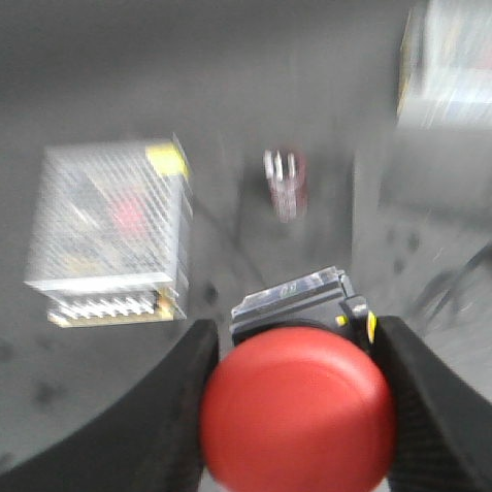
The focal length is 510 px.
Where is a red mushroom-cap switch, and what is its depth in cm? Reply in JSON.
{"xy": [297, 417], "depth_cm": 9.2}
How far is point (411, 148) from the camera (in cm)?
44.8
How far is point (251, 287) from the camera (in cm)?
39.5
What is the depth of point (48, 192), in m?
0.449
